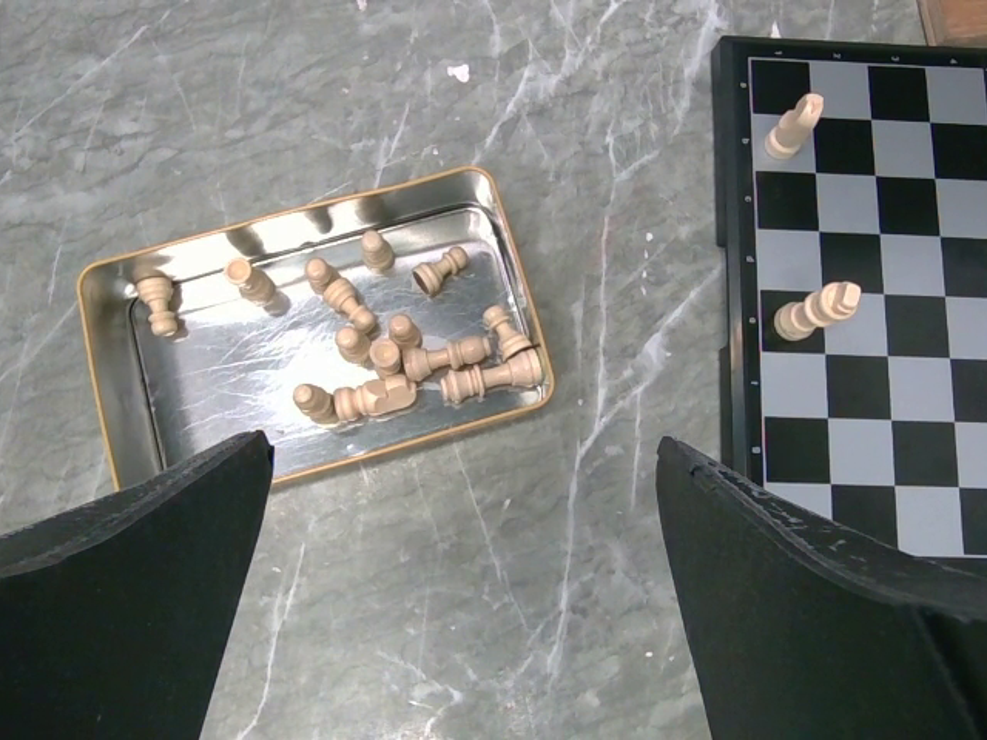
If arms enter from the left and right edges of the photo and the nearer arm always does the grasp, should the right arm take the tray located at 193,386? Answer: No
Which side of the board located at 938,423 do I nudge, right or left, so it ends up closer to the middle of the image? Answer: Right
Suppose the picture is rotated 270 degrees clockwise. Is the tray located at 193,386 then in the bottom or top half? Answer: Bottom
